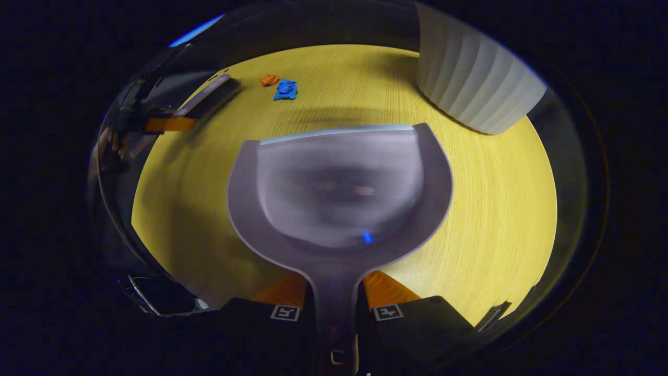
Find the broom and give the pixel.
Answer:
[209, 96]

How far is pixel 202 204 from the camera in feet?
0.608

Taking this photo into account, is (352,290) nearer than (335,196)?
Yes

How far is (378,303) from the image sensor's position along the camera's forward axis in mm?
75

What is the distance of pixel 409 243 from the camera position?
112 millimetres

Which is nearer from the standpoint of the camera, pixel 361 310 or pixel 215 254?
pixel 361 310

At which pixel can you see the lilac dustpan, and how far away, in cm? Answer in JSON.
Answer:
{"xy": [339, 183], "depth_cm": 15.6}

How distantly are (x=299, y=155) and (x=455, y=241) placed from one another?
0.190 meters

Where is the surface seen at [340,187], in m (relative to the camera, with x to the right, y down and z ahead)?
(0.005, -0.005, 0.155)

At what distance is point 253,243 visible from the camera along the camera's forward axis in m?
0.118

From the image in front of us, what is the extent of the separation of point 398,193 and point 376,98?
0.518 ft

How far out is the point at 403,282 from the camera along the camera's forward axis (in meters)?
0.129

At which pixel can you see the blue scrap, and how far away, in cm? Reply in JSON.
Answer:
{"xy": [286, 89], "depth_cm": 19.9}

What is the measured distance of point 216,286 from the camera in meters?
0.148

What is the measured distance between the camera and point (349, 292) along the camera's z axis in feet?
0.306

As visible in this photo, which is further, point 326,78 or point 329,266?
point 326,78

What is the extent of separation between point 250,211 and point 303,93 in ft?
0.698

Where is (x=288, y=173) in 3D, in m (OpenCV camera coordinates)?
(-0.047, -0.022, 0.163)

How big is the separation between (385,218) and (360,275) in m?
0.063

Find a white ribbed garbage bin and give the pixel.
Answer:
[475,83]

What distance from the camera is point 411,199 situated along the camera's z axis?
0.471 feet
